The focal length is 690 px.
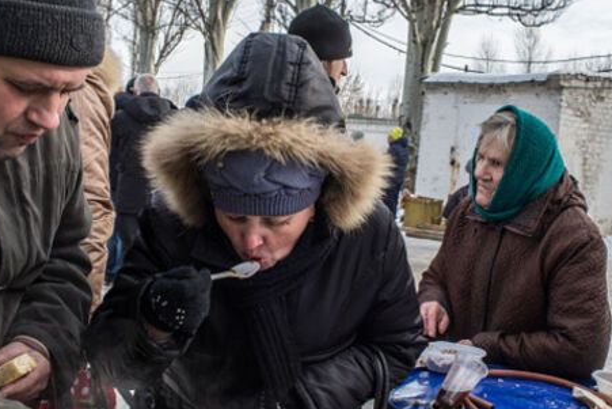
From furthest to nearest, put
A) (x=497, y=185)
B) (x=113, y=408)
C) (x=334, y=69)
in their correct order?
(x=334, y=69), (x=497, y=185), (x=113, y=408)

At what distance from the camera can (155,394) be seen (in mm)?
1869

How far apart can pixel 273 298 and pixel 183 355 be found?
1.00 ft

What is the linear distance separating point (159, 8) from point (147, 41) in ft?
3.03

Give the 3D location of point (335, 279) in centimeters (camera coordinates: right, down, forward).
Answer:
(8, 20, 187)

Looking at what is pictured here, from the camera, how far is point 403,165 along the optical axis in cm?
606

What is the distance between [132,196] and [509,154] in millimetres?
3984

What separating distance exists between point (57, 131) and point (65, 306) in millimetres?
421

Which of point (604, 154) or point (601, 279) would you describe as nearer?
point (601, 279)

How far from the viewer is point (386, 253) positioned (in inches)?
76.5

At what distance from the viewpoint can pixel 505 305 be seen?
2.47 m

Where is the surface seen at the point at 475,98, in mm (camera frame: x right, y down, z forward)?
(3253, -2030, 13146)

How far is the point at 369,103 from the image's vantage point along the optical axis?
154 feet

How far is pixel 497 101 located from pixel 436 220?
2627 millimetres

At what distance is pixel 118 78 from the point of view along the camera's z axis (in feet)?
8.78

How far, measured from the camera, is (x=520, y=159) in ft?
8.23

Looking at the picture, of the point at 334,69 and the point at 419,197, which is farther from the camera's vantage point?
the point at 419,197

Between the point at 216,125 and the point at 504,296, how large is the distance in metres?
1.34

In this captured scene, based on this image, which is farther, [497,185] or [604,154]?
[604,154]

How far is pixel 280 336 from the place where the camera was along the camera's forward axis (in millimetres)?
1756

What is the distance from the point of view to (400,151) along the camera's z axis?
6136mm

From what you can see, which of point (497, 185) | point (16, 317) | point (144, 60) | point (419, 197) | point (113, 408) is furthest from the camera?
point (144, 60)

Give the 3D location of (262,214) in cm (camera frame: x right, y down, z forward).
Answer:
(-10, 2, 168)
